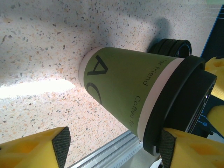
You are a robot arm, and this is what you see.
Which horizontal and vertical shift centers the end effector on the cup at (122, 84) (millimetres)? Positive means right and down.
[+7, -24]
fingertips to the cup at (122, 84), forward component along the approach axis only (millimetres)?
28
